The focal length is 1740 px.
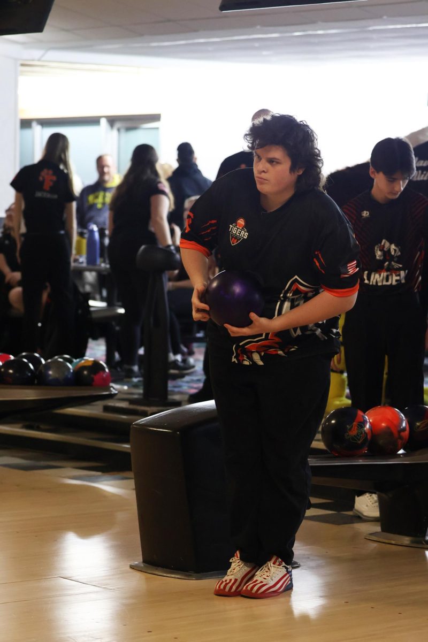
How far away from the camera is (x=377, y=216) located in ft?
22.4

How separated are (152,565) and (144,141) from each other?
21.0 metres

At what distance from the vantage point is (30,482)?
783cm

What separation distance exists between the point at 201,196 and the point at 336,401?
150 inches

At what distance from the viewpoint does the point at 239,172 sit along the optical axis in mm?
5126

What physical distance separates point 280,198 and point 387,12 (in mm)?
11018

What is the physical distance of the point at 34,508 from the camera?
6.92 metres

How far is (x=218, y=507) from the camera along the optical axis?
5.43 m

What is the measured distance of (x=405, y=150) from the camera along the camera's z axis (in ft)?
21.6

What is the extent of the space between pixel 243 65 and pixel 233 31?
10.9ft

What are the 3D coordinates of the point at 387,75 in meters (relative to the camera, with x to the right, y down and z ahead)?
(2.01, -2.85, 20.14)

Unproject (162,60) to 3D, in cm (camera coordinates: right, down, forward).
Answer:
(-63, -320, 2131)

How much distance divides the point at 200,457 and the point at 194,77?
60.2ft

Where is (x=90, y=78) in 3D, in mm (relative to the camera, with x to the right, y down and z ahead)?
(-1808, -3556, 25458)

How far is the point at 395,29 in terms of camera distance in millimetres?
16613

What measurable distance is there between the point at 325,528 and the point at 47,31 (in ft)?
43.6

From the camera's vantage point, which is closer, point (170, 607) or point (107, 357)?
point (170, 607)

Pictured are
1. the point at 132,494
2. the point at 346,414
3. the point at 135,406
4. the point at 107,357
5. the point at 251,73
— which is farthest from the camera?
the point at 251,73

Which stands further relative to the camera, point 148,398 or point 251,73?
point 251,73

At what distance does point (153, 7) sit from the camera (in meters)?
16.7

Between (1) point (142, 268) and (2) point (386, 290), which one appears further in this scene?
(1) point (142, 268)

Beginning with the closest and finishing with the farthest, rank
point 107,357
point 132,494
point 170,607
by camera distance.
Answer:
point 170,607 → point 132,494 → point 107,357

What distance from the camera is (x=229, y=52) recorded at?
1985cm
